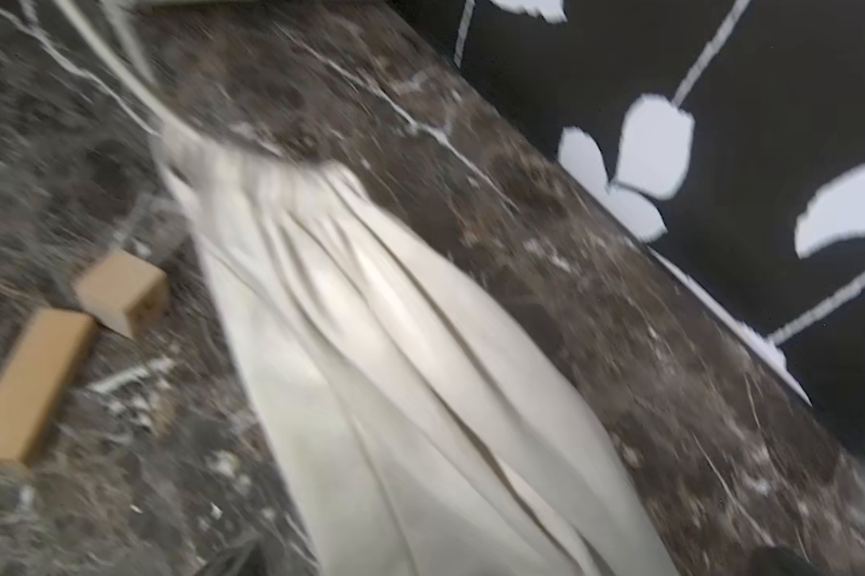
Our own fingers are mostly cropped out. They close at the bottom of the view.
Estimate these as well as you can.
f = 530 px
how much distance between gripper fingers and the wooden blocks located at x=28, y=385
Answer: The gap is 288 mm.
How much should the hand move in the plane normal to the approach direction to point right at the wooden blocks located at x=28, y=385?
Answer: The gripper should go 235 mm to the left and 79 mm down.
